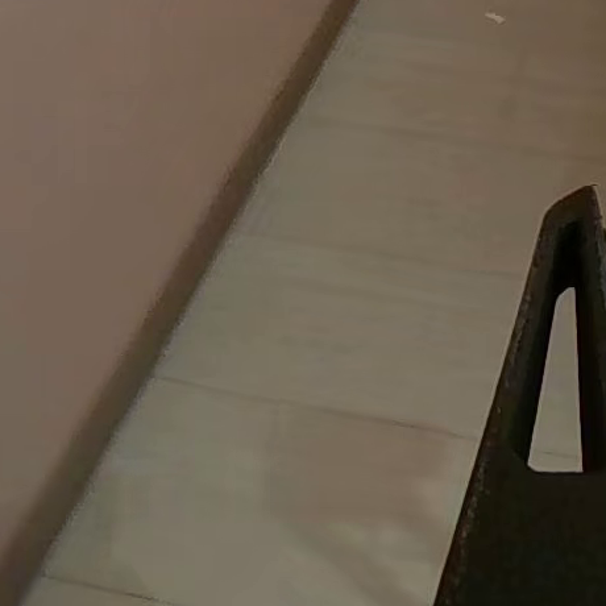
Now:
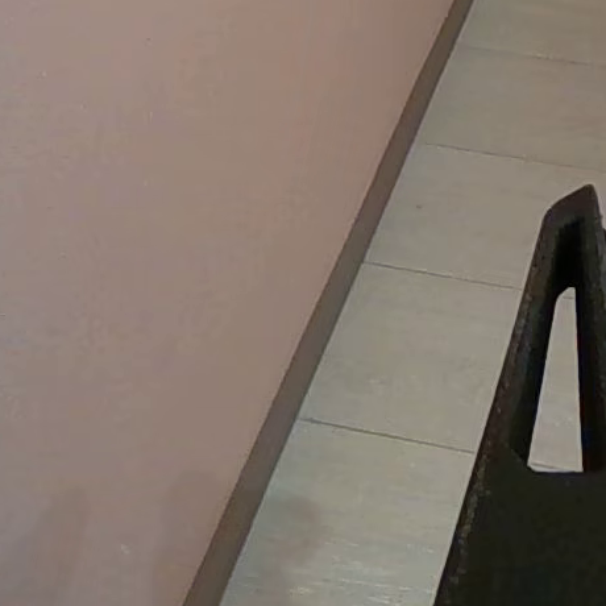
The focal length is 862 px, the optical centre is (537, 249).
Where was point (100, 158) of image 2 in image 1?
out of view
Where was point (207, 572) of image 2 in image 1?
out of view
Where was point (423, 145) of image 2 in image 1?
[240, 236]
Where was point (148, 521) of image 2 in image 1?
out of view
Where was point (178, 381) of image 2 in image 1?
out of view
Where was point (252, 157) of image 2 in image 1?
out of view
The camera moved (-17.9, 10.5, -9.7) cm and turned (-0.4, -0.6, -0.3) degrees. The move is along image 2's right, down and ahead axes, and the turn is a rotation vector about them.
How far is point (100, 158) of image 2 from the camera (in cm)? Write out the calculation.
Same point in image 1: out of view, so can't triangulate
Depth by eye ≈ 46.3 cm
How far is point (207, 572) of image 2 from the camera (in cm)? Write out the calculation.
Same point in image 1: out of view, so can't triangulate
Depth by eye ≈ 67.0 cm
